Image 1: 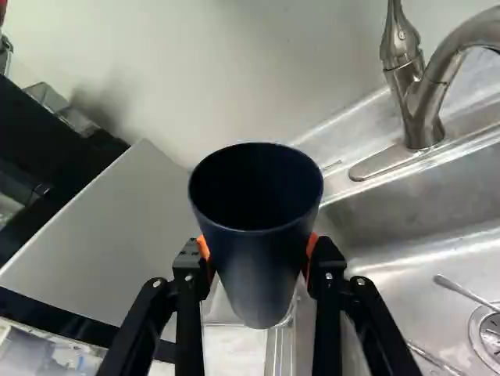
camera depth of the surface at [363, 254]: 0.448 metres
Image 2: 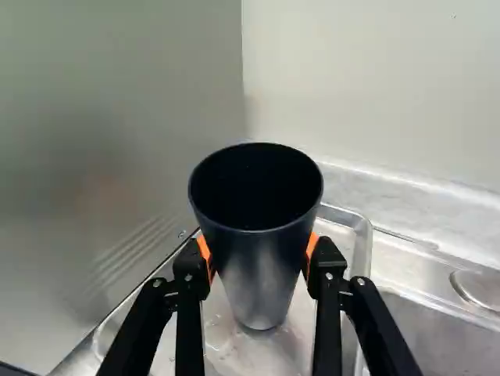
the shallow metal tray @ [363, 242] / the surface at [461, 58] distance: 0.258 metres
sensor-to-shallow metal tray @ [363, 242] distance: 0.278 metres
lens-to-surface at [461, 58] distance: 0.213 metres
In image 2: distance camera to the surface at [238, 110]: 0.282 metres
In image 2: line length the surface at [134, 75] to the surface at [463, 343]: 0.432 metres
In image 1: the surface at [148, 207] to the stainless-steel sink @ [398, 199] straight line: 0.495 metres
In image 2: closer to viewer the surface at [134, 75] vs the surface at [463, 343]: The surface at [134, 75]
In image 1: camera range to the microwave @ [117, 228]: 0.331 metres
